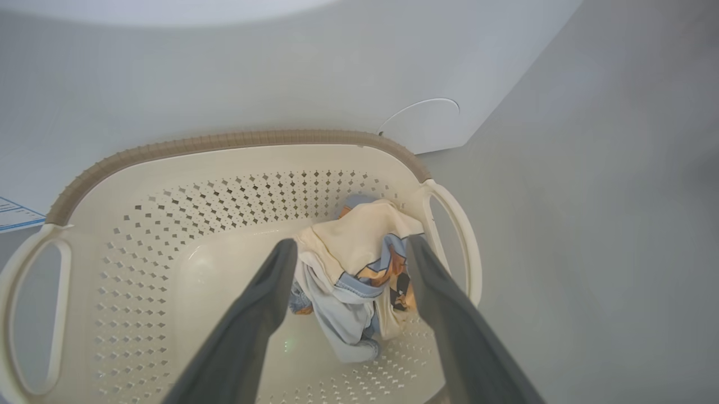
The camera sees the clothes located at (342, 315) at a depth of 245 mm.
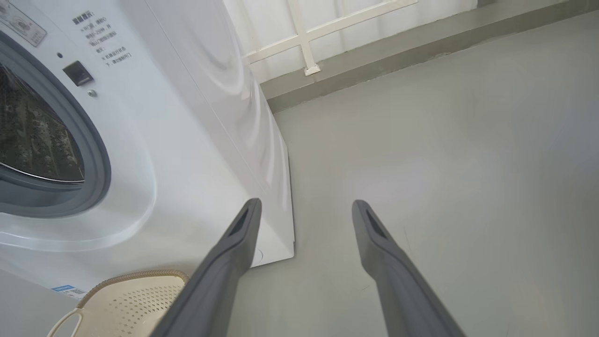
The camera sees the raised grey ledge located at (374, 60) at a depth of 942 mm.
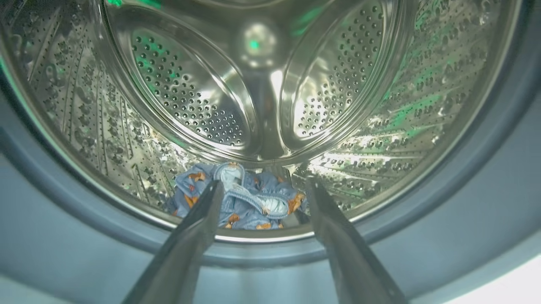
The camera sees the spot at pixel (42, 257) at a depth of 113 mm.
